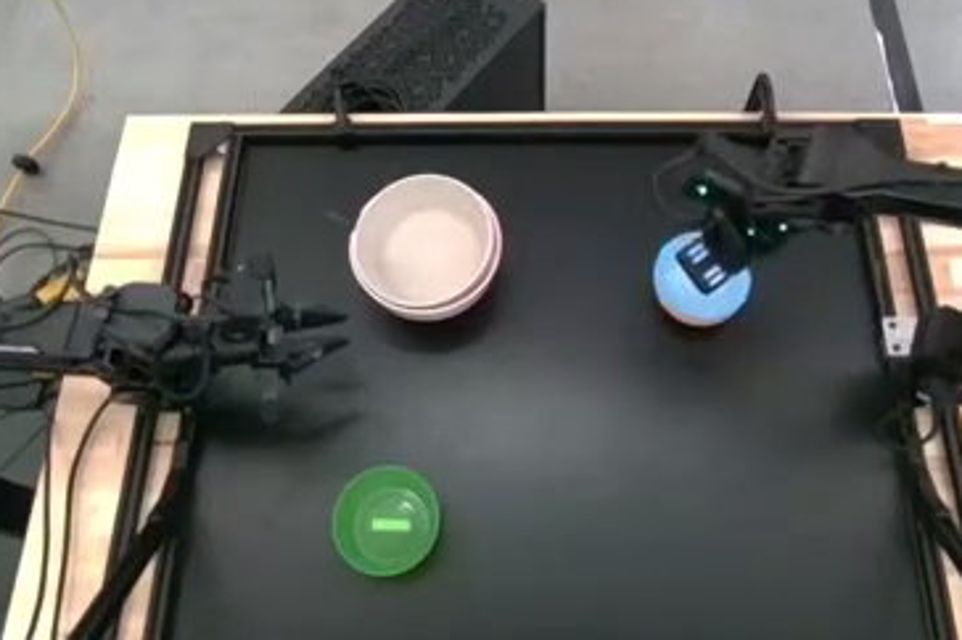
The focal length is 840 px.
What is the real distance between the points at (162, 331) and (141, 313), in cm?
2.7
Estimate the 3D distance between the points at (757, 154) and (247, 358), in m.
0.556
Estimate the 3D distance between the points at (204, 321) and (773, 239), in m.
0.590
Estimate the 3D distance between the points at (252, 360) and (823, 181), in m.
0.596
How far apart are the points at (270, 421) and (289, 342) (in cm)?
8.3
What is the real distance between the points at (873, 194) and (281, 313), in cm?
60.8
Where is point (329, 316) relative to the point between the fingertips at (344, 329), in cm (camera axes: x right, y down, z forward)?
-1.7, -1.5, -0.2
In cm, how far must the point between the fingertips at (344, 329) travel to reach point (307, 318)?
4.2
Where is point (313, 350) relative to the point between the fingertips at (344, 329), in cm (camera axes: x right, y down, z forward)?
-2.8, 2.0, -2.8
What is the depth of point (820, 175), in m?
0.725
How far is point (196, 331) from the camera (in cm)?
86.6
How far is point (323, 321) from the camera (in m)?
0.933
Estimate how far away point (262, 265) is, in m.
0.927
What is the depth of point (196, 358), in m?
0.865
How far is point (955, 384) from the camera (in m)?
0.918
